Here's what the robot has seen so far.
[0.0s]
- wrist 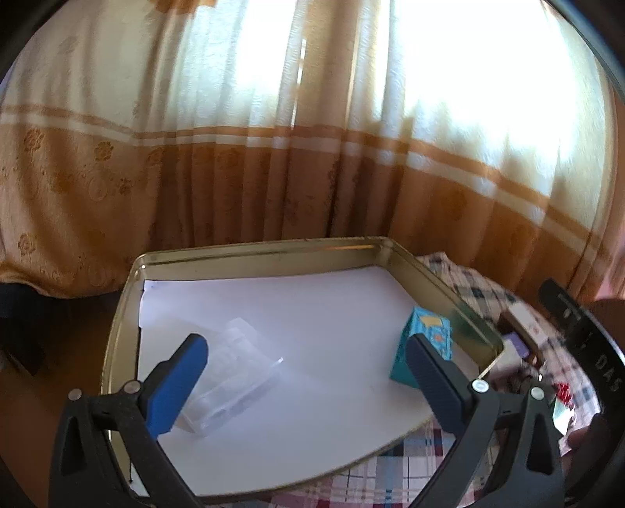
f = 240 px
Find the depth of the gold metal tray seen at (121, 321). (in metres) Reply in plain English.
Estimated at 0.127 m.
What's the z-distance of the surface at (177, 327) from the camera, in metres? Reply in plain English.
0.172 m.
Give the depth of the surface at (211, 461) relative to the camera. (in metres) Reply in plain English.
It's about 0.098 m away.
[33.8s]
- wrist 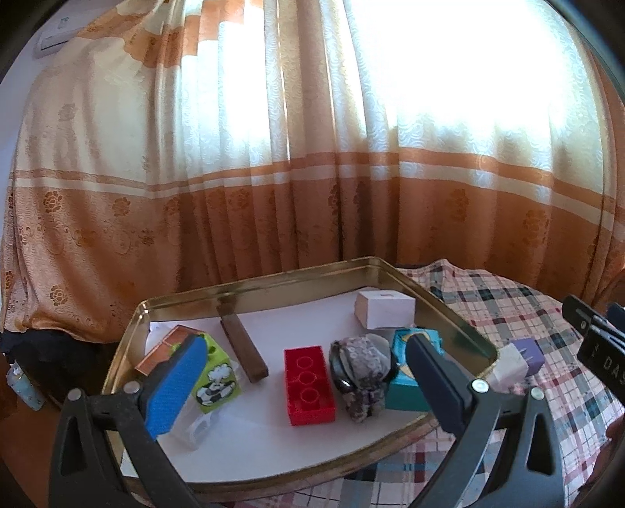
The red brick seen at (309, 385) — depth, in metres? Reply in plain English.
0.153 m from the camera.
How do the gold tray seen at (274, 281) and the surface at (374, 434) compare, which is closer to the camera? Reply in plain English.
The surface at (374, 434), I think.
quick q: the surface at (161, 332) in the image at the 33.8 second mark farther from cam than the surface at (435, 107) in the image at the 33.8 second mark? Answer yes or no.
no
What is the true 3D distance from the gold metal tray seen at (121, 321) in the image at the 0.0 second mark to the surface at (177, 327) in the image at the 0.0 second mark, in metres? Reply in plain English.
About 0.052 m.
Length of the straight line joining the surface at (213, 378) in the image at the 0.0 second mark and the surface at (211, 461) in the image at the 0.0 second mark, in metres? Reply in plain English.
I'd say 0.056 m.
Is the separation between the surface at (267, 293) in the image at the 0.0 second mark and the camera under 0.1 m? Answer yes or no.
no
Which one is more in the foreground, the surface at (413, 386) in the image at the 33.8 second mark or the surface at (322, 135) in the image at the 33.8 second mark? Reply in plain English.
the surface at (413, 386) in the image at the 33.8 second mark
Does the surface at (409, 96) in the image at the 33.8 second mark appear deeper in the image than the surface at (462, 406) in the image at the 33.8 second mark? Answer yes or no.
yes
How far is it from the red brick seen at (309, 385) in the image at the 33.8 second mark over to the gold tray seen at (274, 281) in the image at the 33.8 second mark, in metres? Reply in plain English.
Just about 0.130 m.
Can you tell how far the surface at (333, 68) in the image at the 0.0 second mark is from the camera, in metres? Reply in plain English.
The depth is 0.403 m.
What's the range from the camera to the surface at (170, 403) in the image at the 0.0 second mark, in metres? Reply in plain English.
That's 0.066 m.
